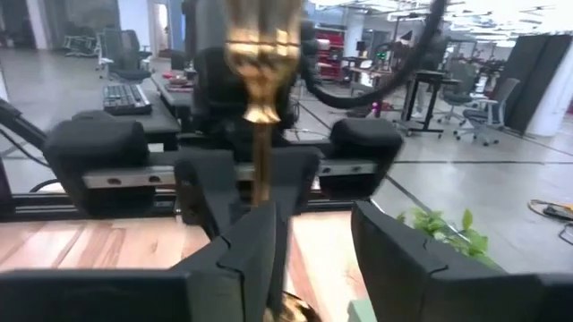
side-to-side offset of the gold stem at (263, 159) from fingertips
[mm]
Roughly 21 mm left for the gold stem at (263, 159).
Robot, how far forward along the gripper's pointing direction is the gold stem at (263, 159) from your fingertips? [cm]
Around 2.5 cm forward.
